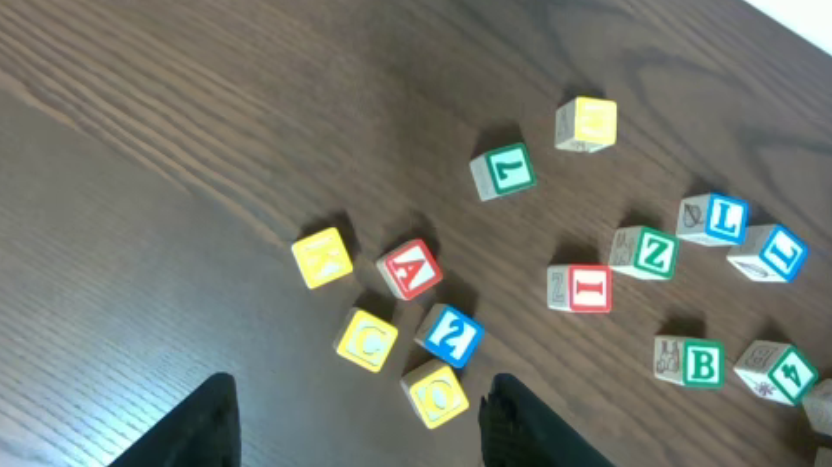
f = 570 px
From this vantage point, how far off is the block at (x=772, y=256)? 391mm
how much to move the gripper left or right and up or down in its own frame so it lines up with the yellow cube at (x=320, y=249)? 22mm to the left, 106mm down
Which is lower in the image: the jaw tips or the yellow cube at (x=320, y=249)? the jaw tips
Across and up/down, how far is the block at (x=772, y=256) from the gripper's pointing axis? 291mm to the right, 130mm down
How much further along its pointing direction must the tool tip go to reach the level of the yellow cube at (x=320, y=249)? 234mm
